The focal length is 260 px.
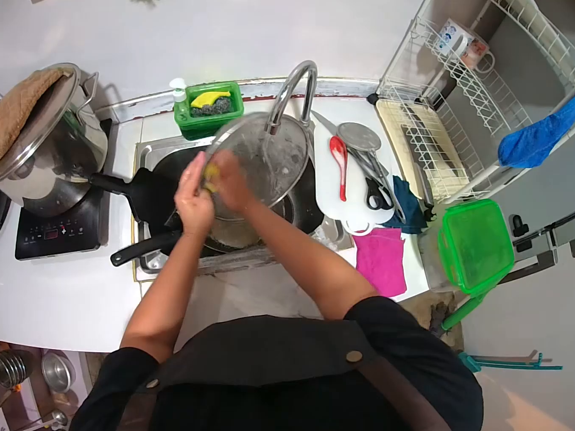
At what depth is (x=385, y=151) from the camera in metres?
0.64

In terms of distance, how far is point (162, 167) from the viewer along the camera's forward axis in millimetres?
560

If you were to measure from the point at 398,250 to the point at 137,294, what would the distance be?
0.56 m

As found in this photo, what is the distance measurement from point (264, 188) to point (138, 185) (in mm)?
289

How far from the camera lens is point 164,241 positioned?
52.0 centimetres

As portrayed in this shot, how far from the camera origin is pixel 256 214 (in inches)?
17.54

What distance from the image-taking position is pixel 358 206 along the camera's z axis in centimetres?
57.3

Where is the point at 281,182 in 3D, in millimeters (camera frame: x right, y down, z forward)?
(-13, -74, 582)

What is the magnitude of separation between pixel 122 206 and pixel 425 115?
0.94 m

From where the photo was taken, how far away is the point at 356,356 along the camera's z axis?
0.22m

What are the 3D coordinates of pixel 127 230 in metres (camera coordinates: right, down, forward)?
(-0.345, 0.033, 0.486)

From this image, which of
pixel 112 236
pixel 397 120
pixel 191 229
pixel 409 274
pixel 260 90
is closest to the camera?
pixel 191 229

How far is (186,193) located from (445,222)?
47.9 centimetres

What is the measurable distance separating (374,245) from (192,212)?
38.0cm

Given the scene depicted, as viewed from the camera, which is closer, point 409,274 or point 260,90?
point 409,274

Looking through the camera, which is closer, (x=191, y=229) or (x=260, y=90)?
(x=191, y=229)

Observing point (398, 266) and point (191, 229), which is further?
point (398, 266)

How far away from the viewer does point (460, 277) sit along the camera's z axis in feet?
1.33

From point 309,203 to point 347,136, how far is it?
207mm

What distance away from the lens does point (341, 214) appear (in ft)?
1.87

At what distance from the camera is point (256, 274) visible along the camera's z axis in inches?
19.66

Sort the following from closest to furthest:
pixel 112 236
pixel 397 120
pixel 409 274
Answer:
pixel 112 236, pixel 409 274, pixel 397 120

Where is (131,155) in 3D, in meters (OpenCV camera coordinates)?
(-0.385, -0.149, 0.548)
